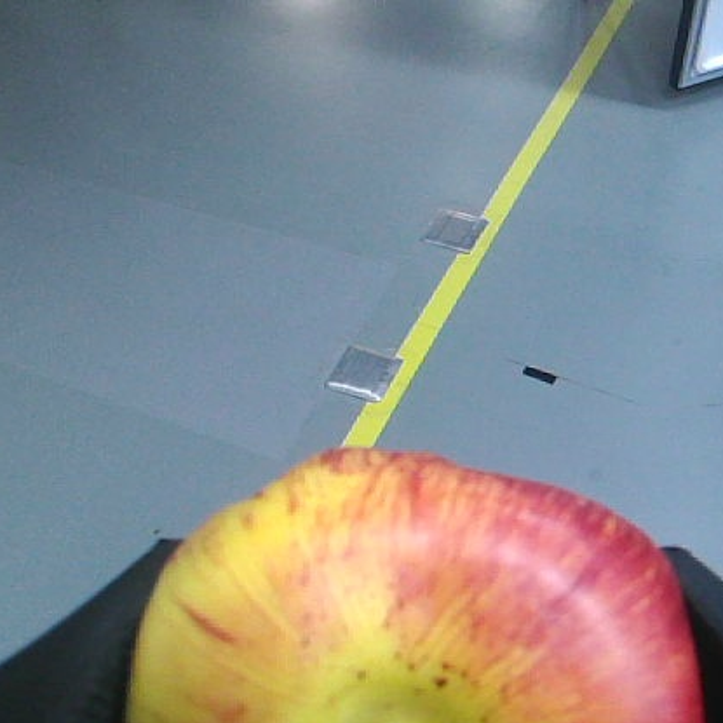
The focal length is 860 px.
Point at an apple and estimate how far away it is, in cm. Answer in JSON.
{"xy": [406, 643], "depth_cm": 9.2}
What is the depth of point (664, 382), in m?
1.594
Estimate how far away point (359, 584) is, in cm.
9.5
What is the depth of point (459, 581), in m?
0.095
